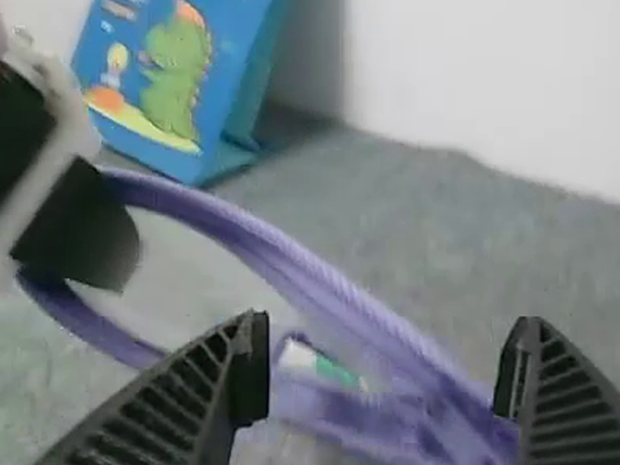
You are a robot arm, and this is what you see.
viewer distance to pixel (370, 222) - 48 cm
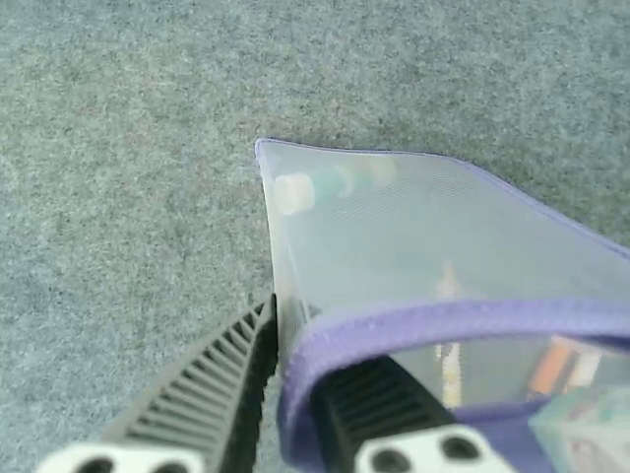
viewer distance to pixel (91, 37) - 30 cm
